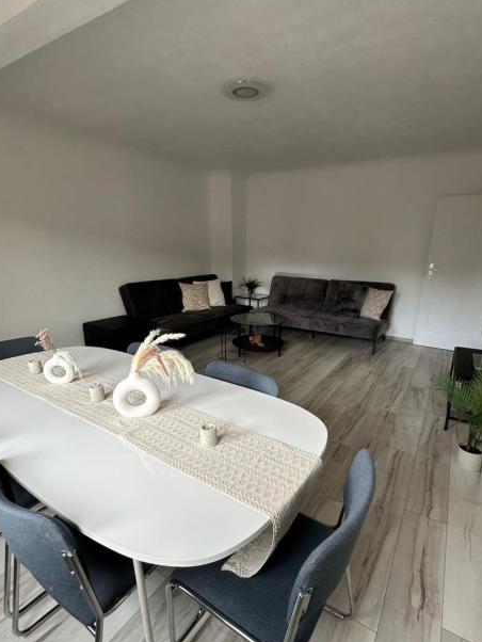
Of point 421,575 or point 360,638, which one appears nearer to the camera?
point 360,638

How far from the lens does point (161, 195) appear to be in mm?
4776

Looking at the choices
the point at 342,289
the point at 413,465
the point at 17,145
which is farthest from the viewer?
the point at 342,289

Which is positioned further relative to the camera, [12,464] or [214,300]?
[214,300]

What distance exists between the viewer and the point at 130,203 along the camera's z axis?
4.35 m

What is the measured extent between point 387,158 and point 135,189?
3317 millimetres

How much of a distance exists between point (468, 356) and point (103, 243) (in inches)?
160

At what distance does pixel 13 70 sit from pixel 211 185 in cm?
338

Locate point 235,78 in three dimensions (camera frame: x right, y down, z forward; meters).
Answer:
(-0.03, -1.66, 2.46)

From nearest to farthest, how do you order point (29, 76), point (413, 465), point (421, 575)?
1. point (421, 575)
2. point (413, 465)
3. point (29, 76)

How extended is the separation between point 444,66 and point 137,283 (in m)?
3.62

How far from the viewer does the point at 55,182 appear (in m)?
3.56

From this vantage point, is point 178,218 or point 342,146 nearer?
point 342,146

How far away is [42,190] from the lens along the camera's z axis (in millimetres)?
3450

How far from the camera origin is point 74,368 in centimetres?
169

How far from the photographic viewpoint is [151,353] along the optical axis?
1331 millimetres

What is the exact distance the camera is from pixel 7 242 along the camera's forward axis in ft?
10.5

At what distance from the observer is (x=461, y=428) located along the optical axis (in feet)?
8.26

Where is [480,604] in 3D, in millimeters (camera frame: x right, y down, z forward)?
(977, 1157, 1226)

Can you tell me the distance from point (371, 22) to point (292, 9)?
1.41 feet

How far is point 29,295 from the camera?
11.1 ft

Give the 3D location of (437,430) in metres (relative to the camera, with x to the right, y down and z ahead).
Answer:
(1.54, 0.86, 2.48)

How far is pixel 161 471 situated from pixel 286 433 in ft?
1.52
